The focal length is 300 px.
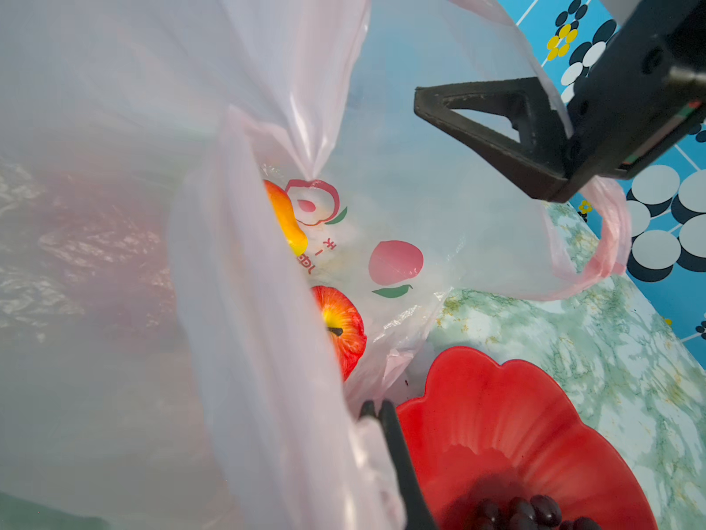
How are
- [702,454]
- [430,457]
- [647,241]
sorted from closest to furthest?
[430,457], [702,454], [647,241]

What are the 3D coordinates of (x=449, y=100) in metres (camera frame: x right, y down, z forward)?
(0.049, -0.077, 0.140)

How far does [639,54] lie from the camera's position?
0.099m

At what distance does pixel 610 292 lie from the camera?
504 millimetres

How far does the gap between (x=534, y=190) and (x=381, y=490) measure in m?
0.141

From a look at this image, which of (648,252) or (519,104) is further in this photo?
(648,252)

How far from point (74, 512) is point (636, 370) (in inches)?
23.67

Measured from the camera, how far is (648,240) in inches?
22.97

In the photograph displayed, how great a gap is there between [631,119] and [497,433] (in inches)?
10.00

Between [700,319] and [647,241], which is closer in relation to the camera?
[700,319]

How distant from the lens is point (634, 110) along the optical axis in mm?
98

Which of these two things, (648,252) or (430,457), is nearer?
(430,457)

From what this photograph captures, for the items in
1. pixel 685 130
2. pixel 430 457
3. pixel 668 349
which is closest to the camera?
pixel 685 130

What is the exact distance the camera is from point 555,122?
138 millimetres

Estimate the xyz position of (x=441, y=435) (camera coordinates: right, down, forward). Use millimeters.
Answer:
(74, 129, 246)

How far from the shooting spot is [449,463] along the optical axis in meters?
0.244

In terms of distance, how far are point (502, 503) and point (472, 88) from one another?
288 mm

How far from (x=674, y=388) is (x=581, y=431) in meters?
0.334

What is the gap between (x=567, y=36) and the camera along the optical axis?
0.461m

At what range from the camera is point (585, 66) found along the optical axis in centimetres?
51.2

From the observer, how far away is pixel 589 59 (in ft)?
1.650

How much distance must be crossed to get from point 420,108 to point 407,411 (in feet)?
0.576

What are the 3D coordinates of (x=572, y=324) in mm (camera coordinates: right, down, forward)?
(318, 80, 410)
